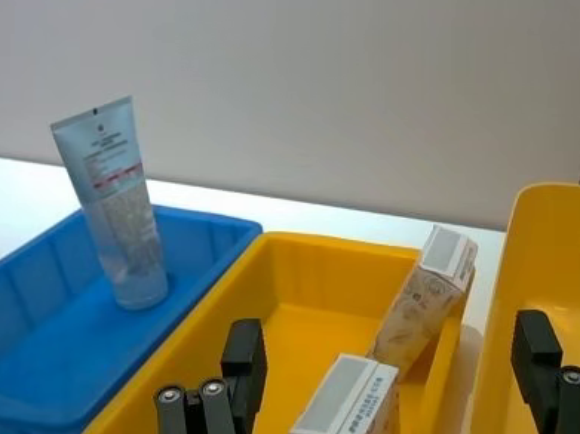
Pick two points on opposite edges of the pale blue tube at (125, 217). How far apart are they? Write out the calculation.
True span ≈ 15.7 cm
Opposite edges: (90, 111), (154, 302)
Span in pixels = √((154 − 90)² + (302 − 111)²) = 201 px
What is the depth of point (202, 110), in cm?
63.2
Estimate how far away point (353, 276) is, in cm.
46.3
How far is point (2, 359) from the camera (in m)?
0.449
